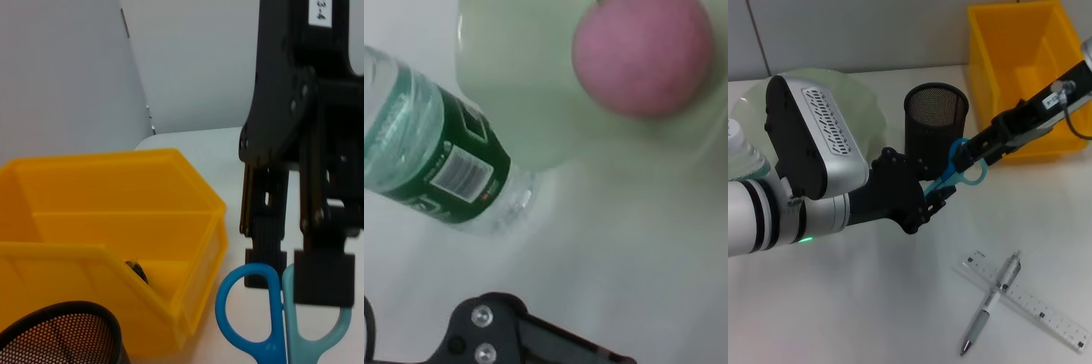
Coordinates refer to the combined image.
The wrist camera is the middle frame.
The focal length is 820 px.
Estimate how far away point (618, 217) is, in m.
0.397
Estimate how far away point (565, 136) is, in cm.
39.2
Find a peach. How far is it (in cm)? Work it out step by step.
Location: (643, 47)
Edge pixels: (572, 49), (715, 49)
Size in the image = 715 − 572 = 143 px
Physical size ≈ 6.5 cm
Depth = focal length × physical size / size in the image = 820 × 6.5 / 143 = 37.3 cm
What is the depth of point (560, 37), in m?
0.445
